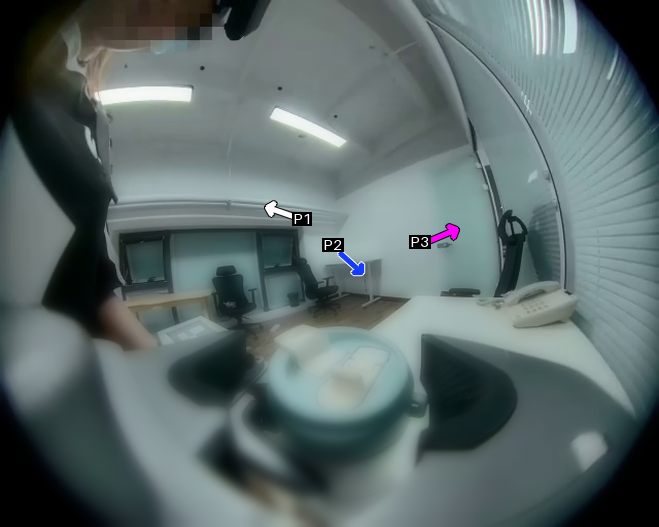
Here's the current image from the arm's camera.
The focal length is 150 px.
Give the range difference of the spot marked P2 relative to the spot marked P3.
It's 1.48 m deeper.

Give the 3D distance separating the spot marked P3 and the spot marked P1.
~3.09 m

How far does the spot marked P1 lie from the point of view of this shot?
Roughly 2.47 m from the viewpoint.

